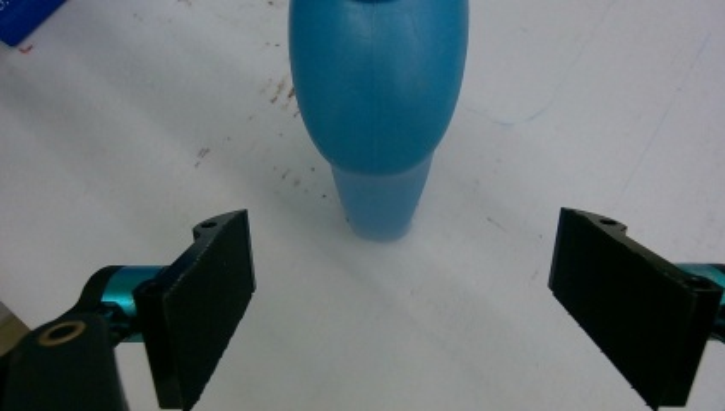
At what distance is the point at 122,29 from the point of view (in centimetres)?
30.0

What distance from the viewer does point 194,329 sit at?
0.238ft

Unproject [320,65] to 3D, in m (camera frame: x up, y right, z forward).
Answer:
(0.035, -0.010, 0.093)

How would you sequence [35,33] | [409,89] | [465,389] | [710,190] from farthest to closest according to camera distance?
[35,33] → [710,190] → [465,389] → [409,89]

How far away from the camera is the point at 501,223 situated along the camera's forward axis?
0.802 ft

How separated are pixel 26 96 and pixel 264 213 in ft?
0.716

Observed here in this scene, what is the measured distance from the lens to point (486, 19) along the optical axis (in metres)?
0.283

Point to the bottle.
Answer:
[380, 95]

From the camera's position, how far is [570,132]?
0.258 meters

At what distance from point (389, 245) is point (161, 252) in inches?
6.09

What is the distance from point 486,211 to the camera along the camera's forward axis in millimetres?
247

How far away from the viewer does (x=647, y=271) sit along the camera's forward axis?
0.231 ft

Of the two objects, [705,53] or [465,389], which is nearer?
[465,389]

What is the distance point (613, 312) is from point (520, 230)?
17.1 centimetres

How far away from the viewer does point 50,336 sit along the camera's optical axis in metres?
0.060

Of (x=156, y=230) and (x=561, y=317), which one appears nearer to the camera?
(x=561, y=317)

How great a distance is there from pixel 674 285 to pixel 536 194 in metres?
0.195

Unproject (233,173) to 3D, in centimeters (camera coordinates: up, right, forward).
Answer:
(2.3, -9.1, 26.3)
